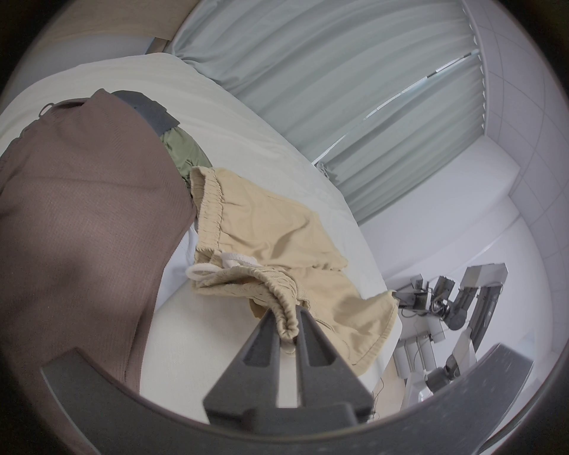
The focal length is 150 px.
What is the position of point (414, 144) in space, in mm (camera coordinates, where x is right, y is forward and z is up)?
(1437, 1243, 924)

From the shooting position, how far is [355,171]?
1.502 metres

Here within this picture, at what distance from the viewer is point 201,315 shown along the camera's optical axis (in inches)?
5.69

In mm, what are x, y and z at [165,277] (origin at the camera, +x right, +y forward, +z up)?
(-122, 129, -50)

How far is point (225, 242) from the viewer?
0.617 feet

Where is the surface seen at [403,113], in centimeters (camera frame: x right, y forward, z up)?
(107.0, 95.2, 103.0)

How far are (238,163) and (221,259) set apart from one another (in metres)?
0.295

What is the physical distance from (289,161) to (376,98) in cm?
101.3

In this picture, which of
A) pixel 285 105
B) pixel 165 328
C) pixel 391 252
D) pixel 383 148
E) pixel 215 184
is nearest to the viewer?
pixel 165 328

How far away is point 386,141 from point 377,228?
1.245 meters

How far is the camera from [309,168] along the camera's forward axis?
1.107 metres

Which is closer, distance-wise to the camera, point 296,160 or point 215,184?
point 215,184

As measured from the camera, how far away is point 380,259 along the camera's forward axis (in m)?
1.966

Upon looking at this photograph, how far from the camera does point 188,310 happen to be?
138 mm

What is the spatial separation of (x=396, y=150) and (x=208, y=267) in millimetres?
1947

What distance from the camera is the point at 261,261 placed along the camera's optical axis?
0.222m

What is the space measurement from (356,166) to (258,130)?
1.173 metres

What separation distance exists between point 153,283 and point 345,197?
6.437ft

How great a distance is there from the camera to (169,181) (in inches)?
6.07

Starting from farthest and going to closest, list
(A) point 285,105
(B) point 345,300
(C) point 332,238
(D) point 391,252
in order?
(D) point 391,252 → (A) point 285,105 → (C) point 332,238 → (B) point 345,300

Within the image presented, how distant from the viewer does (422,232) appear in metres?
1.640

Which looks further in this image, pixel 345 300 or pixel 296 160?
pixel 296 160
